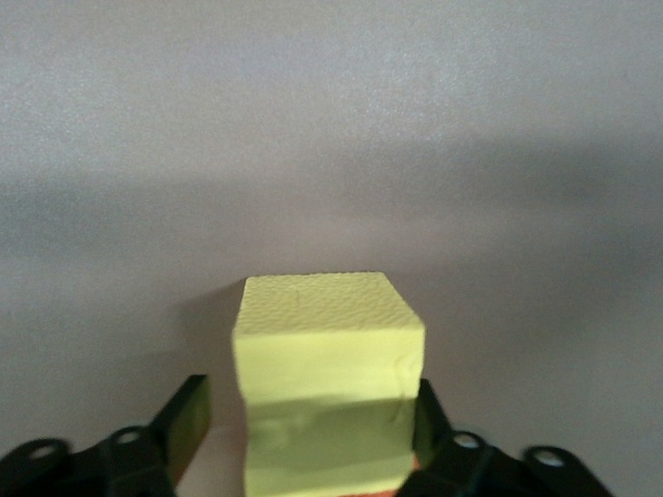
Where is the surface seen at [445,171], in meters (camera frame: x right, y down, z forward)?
(0.048, -0.035, 0.173)

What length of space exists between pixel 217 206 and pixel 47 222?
0.065 m

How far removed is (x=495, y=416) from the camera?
0.210 meters

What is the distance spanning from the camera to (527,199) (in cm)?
18.2

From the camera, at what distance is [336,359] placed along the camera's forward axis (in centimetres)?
12.2

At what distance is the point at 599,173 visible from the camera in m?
0.184

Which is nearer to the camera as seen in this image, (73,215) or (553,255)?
(73,215)

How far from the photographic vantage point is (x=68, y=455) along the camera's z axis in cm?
10.4

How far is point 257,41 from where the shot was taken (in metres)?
0.150

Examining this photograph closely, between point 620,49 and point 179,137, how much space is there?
188mm

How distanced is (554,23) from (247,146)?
0.446 ft

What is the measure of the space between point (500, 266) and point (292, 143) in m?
0.111

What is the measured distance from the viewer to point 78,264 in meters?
0.161

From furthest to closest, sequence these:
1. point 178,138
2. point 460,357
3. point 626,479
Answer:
point 626,479
point 460,357
point 178,138

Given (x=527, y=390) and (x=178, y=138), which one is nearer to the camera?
(x=178, y=138)

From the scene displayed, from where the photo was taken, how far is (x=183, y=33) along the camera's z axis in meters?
0.146

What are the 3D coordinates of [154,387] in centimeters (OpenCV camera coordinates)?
(-8.0, 6.0, 17.8)

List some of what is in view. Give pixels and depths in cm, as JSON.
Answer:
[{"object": "lime-green block", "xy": [328, 342], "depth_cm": 12.0}]
